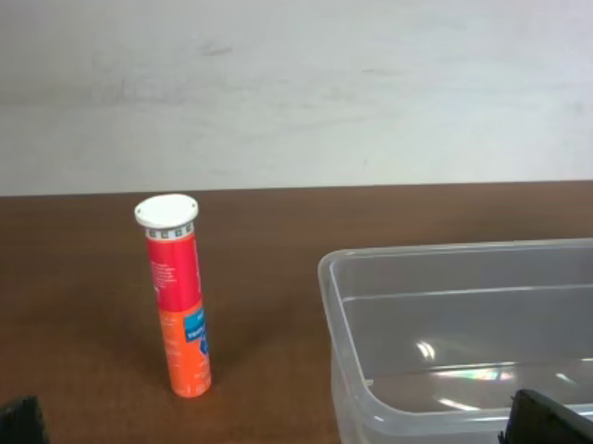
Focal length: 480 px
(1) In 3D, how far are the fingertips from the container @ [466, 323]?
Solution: Something like 262 mm.
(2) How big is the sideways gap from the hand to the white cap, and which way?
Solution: From here, 62 mm left.
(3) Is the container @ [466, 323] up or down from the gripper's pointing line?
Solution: The gripper should go down.
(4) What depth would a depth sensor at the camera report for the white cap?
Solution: Estimated at 263 mm.
